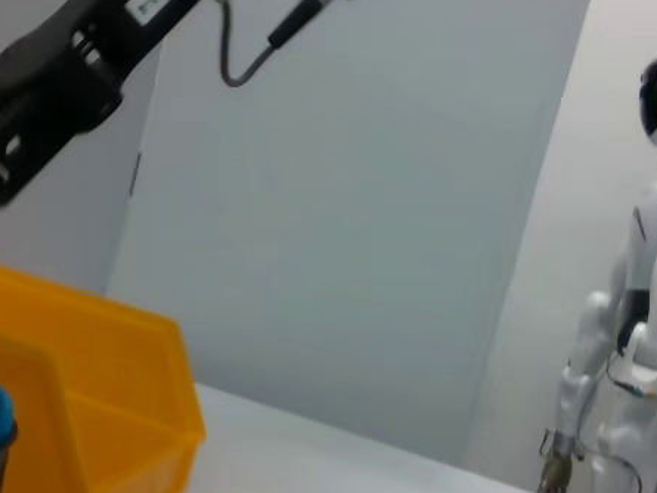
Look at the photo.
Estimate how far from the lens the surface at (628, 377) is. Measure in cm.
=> Close to 181.1 centimeters.
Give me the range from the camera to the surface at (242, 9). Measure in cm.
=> Looks like 90.2 centimeters.
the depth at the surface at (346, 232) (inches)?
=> It's 36.2 inches away.
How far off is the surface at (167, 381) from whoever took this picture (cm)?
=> 52.4 centimeters or so.
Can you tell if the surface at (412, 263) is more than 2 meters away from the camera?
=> nope
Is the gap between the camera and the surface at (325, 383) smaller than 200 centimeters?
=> yep
